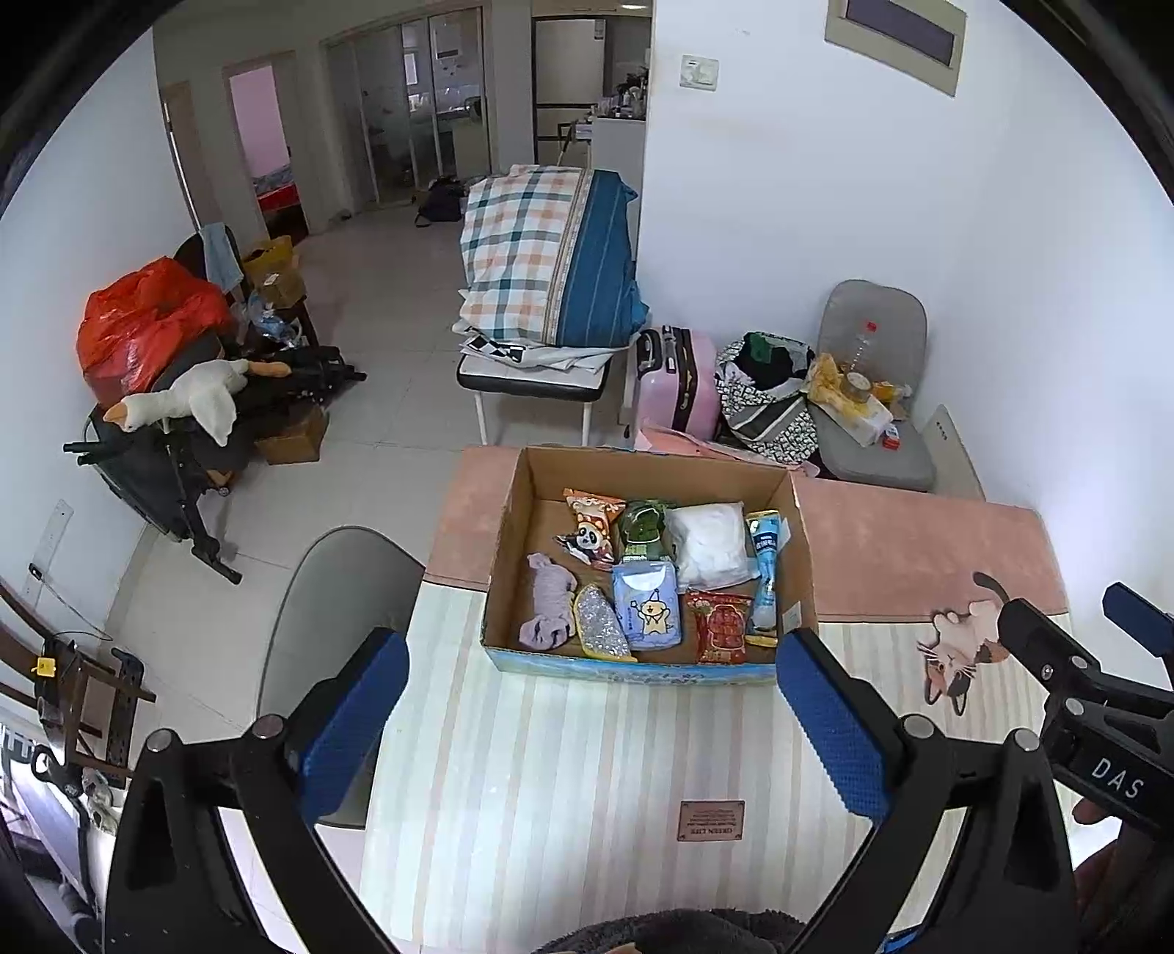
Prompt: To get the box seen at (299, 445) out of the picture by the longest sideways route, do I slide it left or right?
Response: right

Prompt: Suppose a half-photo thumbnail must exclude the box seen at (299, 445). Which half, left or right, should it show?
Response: right

